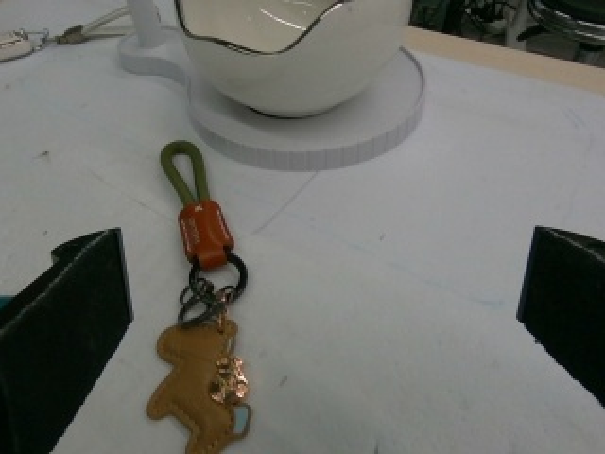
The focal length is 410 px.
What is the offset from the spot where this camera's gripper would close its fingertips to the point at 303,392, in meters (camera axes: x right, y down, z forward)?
(-0.002, 0.059, 0.051)

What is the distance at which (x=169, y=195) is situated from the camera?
0.237 metres

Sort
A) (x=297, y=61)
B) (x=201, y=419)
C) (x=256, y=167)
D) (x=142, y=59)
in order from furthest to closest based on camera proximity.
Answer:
(x=142, y=59)
(x=256, y=167)
(x=297, y=61)
(x=201, y=419)

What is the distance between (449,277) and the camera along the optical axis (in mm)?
197

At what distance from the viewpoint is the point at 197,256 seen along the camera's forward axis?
0.635 feet

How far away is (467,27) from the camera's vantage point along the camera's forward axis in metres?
1.713

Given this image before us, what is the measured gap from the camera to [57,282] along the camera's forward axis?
6.4cm

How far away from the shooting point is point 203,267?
0.635 feet

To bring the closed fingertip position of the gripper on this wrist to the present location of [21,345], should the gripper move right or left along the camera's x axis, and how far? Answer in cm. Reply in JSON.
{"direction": "left", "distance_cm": 4.2}

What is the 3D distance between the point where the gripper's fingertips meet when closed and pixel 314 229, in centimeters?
10.5

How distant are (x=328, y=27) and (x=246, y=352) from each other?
0.152m

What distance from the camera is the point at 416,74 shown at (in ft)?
0.946

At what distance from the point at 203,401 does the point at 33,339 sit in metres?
0.111

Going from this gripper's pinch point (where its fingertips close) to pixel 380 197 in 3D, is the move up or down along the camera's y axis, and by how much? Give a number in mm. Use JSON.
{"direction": "up", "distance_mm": 23}

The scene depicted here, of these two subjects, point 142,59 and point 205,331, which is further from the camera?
point 142,59

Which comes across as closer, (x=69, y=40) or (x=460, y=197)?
(x=460, y=197)

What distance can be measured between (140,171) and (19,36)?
9.02 inches

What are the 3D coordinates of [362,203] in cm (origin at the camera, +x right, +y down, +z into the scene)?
(3.2, -1.3, 22.9)

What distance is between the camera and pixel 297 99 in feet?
0.747

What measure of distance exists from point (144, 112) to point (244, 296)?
0.178m

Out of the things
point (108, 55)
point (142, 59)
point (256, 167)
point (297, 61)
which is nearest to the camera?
point (297, 61)

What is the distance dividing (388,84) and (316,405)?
0.211 meters

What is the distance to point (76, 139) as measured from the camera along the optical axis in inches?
10.82

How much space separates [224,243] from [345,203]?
0.072 meters

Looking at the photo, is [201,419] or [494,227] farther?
[494,227]

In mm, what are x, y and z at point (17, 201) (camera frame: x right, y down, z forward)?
(-171, -15, 237)

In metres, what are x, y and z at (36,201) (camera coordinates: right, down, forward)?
(-0.159, -0.015, 0.236)
